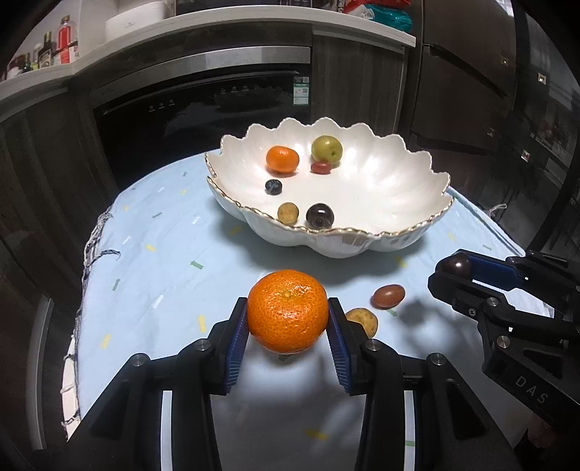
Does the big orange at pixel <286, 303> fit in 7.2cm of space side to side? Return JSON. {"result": true}
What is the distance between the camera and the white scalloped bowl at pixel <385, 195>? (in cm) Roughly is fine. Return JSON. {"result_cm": 27}
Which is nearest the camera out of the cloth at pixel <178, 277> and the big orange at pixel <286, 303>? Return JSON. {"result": "big orange"}
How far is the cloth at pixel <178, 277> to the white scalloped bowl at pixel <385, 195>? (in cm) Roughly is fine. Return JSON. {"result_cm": 27}
